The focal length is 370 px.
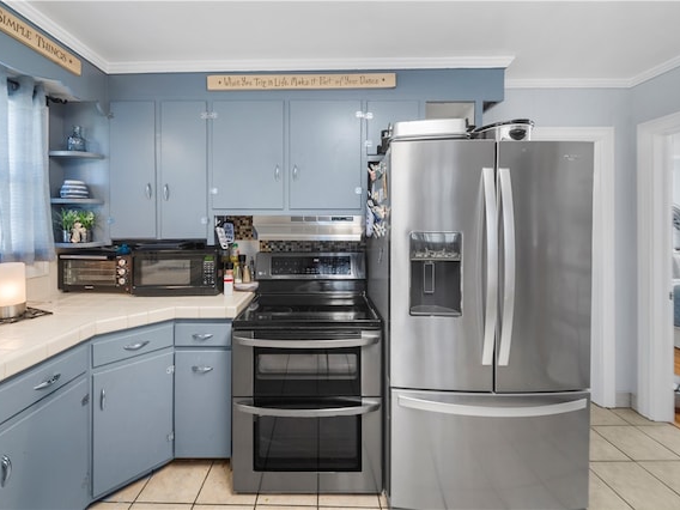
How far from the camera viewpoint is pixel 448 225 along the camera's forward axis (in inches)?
67.3

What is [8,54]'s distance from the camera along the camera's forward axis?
5.63ft

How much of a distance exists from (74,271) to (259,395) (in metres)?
1.51

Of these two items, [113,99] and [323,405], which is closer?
[323,405]

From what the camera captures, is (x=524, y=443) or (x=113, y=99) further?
(x=113, y=99)

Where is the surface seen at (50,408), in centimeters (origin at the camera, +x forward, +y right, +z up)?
(144, -117, -62)

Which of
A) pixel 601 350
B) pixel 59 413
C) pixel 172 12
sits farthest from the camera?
pixel 601 350

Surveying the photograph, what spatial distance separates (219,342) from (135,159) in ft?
4.48

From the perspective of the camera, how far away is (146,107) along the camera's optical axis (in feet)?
7.82

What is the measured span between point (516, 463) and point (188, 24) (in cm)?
279

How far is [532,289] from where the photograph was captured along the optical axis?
1.71 m

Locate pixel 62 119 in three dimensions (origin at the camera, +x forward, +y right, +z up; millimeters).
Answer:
(2391, -1850, 906)

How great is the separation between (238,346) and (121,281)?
3.40ft

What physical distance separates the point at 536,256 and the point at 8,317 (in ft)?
8.13

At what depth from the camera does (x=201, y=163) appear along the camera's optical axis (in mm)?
2397

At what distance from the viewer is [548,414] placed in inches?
68.6

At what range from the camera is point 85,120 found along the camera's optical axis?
94.4 inches

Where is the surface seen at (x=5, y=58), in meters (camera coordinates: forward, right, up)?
(1.70, -1.60, 0.94)

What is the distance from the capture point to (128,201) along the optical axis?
240 cm

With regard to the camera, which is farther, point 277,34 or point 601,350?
point 601,350

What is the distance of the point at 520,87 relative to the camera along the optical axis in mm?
2798

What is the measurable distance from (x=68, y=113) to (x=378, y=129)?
2.06 m

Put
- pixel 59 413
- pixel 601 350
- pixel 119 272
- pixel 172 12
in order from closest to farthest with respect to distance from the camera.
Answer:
1. pixel 59 413
2. pixel 172 12
3. pixel 119 272
4. pixel 601 350
